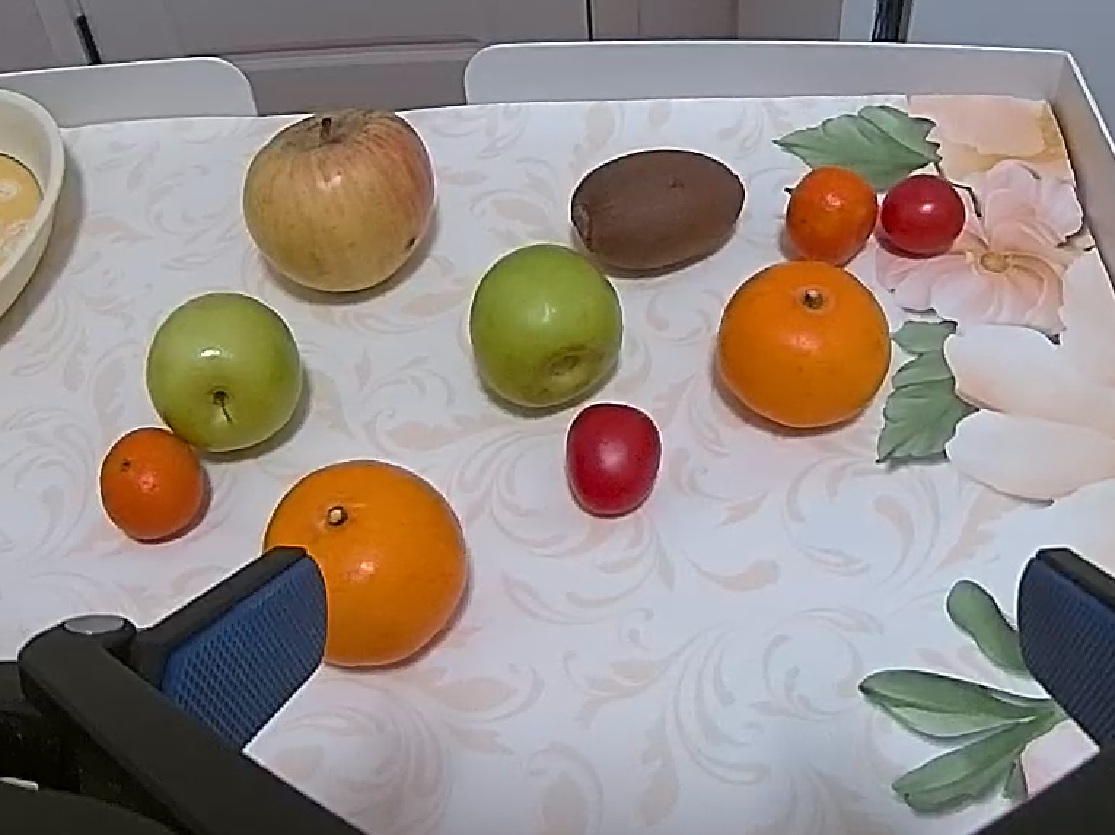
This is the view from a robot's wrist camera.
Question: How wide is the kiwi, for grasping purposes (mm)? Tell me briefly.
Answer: It's about 46 millimeters across.

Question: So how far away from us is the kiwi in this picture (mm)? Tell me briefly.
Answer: Estimated at 405 millimeters.

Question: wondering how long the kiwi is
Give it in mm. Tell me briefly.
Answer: I make the kiwi about 66 millimeters.

